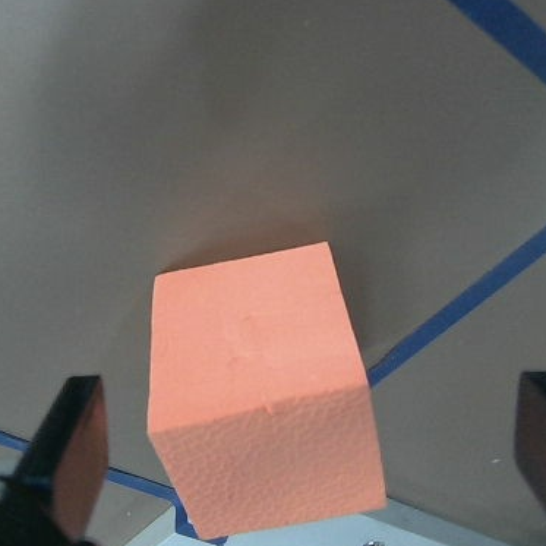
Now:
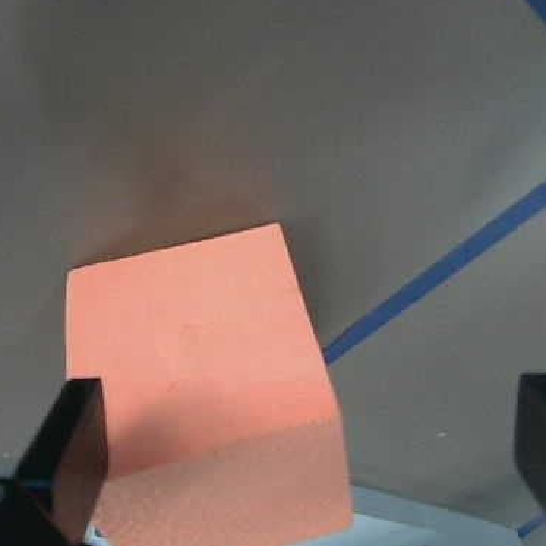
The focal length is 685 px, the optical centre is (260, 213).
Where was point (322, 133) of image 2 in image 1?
[361, 168]
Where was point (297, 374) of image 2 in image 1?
[332, 354]
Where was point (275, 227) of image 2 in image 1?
[324, 245]
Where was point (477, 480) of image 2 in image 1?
[537, 515]
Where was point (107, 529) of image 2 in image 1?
[176, 477]
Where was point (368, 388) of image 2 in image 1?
[418, 404]
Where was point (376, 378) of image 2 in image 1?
[426, 394]
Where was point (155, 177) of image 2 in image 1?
[228, 202]
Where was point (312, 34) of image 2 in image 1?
[347, 89]
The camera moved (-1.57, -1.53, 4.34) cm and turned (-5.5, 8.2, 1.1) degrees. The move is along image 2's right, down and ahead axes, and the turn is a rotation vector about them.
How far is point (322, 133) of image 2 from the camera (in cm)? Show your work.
In image 1: (361, 168)
Lens distortion: small
Corrected for the turn = (361, 168) rotated by (5.5, -8.2, -1.1) degrees = (261, 101)
Disparity in x = 261 - 322 = -61 px
Pixels from centre = 261 - 260 = 1 px
Depth = (focal length * move right - pixels from centre * move ahead) / disparity = (685 * (-1.57) - 1 * 4.34) / (-61) = (-1075.45 - 4.34) / (-61) = -1079.79 / (-61) = 17.7 cm
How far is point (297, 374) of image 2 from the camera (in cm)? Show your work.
In image 1: (332, 354)
Lens distortion: small
Corrected for the turn = (332, 354) rotated by (5.5, -8.2, -1.1) degrees = (235, 286)
Disparity in y = 286 - 374 = -88 px
Pixels from centre = 286 - 213 = 73 px
Depth = (focal length * move down - pixels from centre * move ahead) / disparity = (685 * (-1.53) - 73 * 4.34) / (-88) = (-1048.05 - 316.82) / (-88) = -1364.87 / (-88) = 15.5 cm
